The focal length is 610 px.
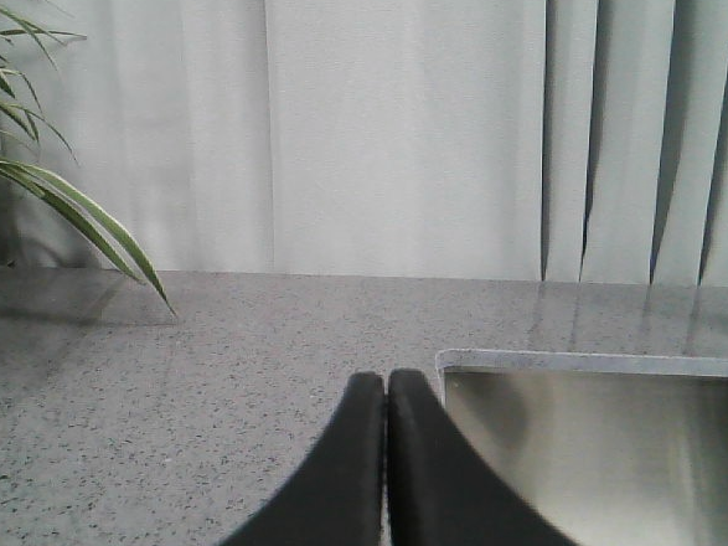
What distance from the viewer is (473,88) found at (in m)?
0.574

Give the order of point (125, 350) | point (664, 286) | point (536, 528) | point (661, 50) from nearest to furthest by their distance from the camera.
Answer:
point (536, 528) < point (125, 350) < point (661, 50) < point (664, 286)

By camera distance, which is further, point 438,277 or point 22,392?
point 438,277

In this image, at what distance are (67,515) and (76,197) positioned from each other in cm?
23.6

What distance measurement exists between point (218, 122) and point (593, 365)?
0.399 meters

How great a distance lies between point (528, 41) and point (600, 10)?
68 millimetres

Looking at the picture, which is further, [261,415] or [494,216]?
[494,216]

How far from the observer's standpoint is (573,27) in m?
0.554

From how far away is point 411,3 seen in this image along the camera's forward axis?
55.3 cm

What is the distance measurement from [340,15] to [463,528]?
1.841 feet

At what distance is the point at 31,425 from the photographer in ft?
1.166

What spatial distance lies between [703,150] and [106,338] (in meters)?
0.546

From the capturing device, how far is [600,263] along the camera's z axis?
0.615 meters

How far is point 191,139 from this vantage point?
0.595 metres

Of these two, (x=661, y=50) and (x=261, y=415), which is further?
(x=661, y=50)

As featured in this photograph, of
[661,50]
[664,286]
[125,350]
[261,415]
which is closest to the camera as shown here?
[261,415]

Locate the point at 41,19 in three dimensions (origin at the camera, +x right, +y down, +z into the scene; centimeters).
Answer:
(-30.6, -24.1, 56.9)

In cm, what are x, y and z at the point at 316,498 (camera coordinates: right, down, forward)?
(-0.5, 2.5, 7.0)

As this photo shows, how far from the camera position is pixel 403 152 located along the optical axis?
1.941 feet

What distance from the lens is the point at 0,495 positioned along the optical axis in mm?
297

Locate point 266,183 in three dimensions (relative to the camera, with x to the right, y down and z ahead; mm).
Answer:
(-98, -90, 604)

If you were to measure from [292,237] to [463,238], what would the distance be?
0.568 feet

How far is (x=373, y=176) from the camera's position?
0.599 metres
